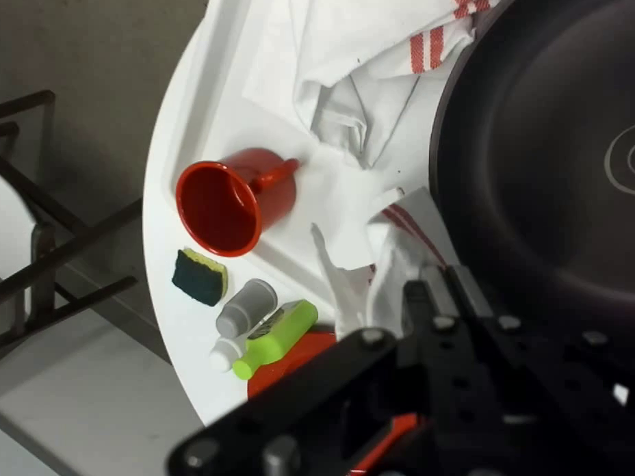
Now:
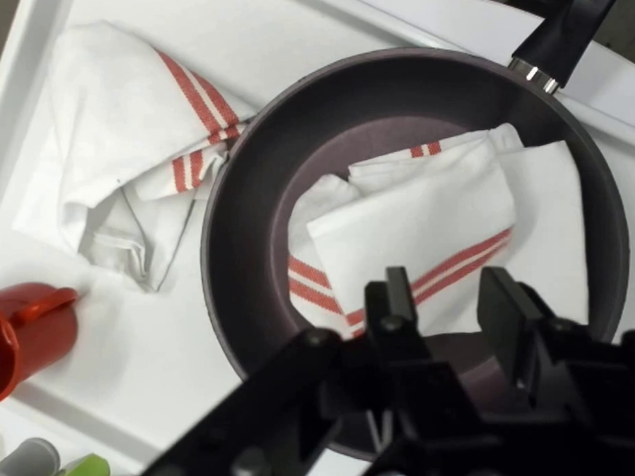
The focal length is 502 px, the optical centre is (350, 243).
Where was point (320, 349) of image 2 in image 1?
on the gripper
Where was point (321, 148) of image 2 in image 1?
[580, 23]
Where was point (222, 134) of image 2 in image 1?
[471, 7]
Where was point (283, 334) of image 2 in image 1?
[496, 223]
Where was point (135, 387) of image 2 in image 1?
[344, 251]
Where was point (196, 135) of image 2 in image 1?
[442, 9]
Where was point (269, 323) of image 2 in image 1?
[484, 212]
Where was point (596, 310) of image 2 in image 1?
out of view
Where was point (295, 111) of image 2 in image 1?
out of view
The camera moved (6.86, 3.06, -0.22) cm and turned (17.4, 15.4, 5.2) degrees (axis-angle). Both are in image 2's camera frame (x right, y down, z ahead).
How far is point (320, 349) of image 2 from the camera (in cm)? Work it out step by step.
In image 1: it moves with the camera, so can't triangulate
Depth by eye ≈ 11.6 cm
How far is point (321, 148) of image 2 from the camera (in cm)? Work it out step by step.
In image 1: (580, 23)
Lens distortion: small
Corrected for the turn = (580, 23) rotated by (-17.4, -15.4, -5.2) degrees = (408, 187)
Disparity in x = 408 − 321 = 87 px
Pixels from centre = 408 − 350 = 58 px
Depth = (focal length × move right − pixels from centre × move ahead) / disparity = (502 × 6.86 − 58 × (-0.22)) / 87 = (3443.72 − (-12.76)) / 87 = 3456.48 / 87 = 39.7 cm
